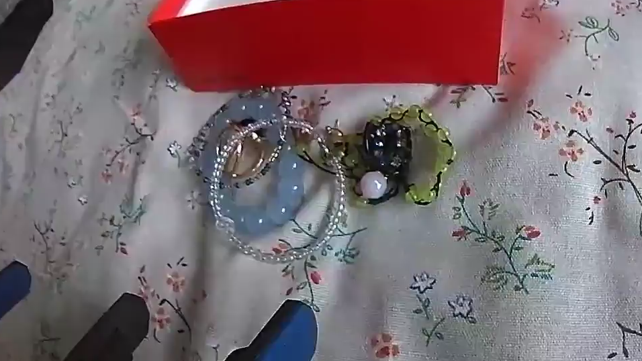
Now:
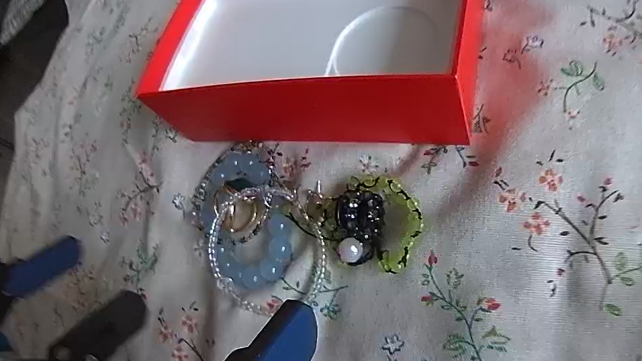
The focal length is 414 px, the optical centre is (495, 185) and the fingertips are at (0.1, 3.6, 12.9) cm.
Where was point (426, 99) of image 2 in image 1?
[463, 21]
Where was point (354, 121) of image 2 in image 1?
[380, 57]
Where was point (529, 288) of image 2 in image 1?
[568, 215]
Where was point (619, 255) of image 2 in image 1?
out of view
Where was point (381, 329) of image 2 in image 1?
[408, 268]
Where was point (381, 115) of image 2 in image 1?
[411, 47]
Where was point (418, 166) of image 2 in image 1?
[446, 101]
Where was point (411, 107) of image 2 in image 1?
[445, 33]
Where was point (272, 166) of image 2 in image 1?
[285, 109]
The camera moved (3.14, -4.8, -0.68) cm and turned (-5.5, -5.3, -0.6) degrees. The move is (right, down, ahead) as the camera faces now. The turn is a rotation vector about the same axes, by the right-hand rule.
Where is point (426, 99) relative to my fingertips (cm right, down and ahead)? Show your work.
Match in image 1: (463, 21)
Lens distortion: small
Corrected for the turn = (463, 21) rotated by (5.5, 5.3, 0.6) degrees = (503, -27)
Shift in y = -27 - 99 = -126 px
Pixels from centre = -27 - 185 = -212 px
Depth = (focal length × move down - pixels from centre × move ahead) / shift = (414 × (-4.8) - (-212) × (-0.68)) / (-126) = (-1987.2 - 144.16) / (-126) = -2131.36 / (-126) = 16.9 cm
Right of the camera = (x - centre x) × depth / focal length = (426 - 495) × 16.9 / 414 = -2.8 cm
Down from the camera = (y - centre y) × depth / focal length = (99 - 185) × 16.9 / 414 = -3.5 cm
From the fingertips = (right, down, depth) - fingertips = (-2.8, -3.5, 16.9) - (0.1, 3.6, 12.9) = (-2.9, -7.1, 4.0) cm
Between the fingers? no
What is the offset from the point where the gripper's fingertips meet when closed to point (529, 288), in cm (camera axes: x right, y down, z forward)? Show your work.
Match in image 1: (568, 215)
Lens distortion: small
Corrected for the turn = (568, 215) rotated by (5.5, 5.3, 0.6) degrees = (608, 176)
Shift in y = 176 - 288 = -112 px
Pixels from centre = 176 - 185 = -9 px
Depth = (focal length × move down - pixels from centre × move ahead) / shift = (414 × (-4.8) - (-9) × (-0.68)) / (-112) = (-1987.2 - 6.12) / (-112) = -1993.32 / (-112) = 17.8 cm
Right of the camera = (x - centre x) × depth / focal length = (529 - 495) × 17.8 / 414 = 1.5 cm
Down from the camera = (y - centre y) × depth / focal length = (288 - 185) × 17.8 / 414 = 4.4 cm
From the fingertips = (right, down, depth) - fingertips = (1.5, 4.4, 17.8) - (0.1, 3.6, 12.9) = (1.4, 0.8, 4.9) cm
Between the fingers? no
